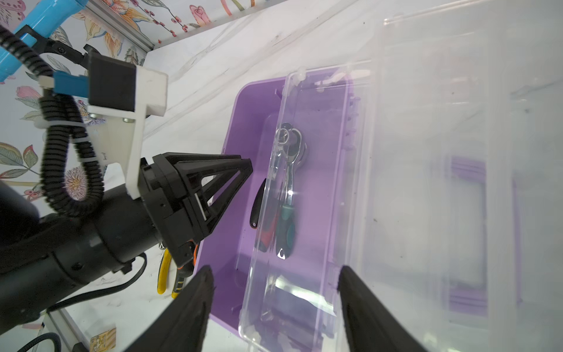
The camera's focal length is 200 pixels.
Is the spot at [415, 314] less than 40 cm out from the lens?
yes
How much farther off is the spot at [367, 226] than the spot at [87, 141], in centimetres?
8.2
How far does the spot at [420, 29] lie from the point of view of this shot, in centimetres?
24.9
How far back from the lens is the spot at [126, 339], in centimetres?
36.0
